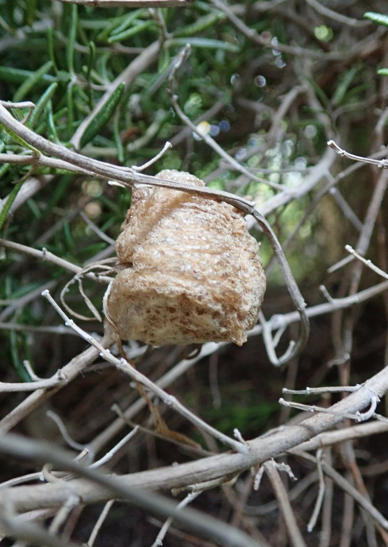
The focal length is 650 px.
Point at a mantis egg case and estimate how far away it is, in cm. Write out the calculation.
Pixel: (185, 268)
Edge pixels: (159, 173), (203, 341)
Span in the image = √((203 − 159)² + (341 − 173)²) = 174 px
True span ≈ 2.7 cm
Distance = focal length × true span ÷ span in the image = 650 × 2.7 ÷ 174 = 10.1 cm
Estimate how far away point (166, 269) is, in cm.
9.8
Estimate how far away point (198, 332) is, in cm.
10.2
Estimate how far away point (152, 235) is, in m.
0.10
